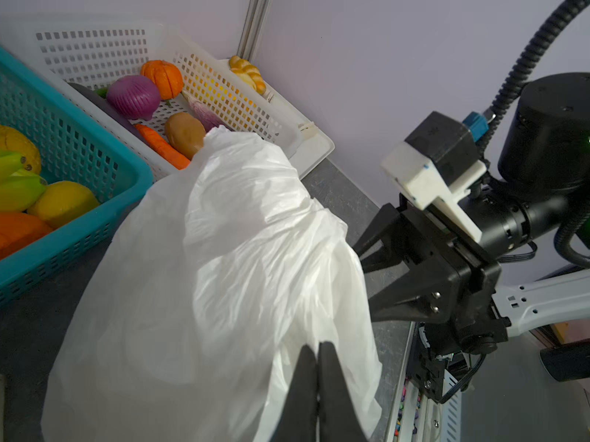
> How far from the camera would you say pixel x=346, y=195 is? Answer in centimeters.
62.0 cm
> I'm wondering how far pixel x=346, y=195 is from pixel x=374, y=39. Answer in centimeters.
34.6 cm
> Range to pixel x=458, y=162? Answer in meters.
0.137 m
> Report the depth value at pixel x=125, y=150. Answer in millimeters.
292 mm
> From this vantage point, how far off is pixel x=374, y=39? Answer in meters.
0.563 m
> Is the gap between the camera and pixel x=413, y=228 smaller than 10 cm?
No
